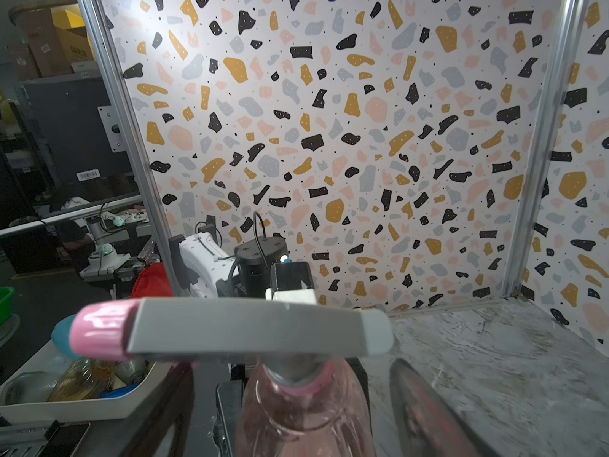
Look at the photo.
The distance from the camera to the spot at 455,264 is 819mm.
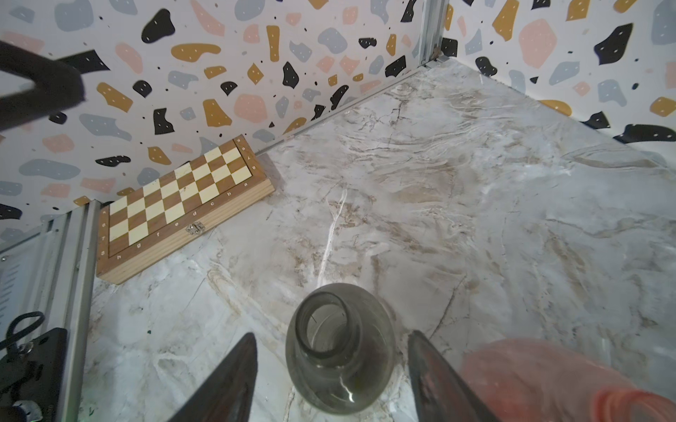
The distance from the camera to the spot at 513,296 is 237mm.
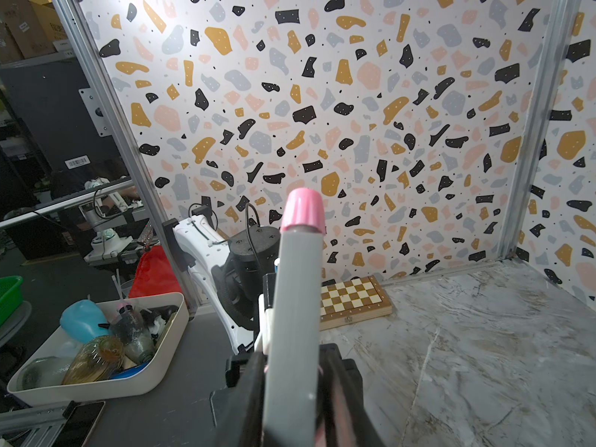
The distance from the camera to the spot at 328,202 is 730mm.
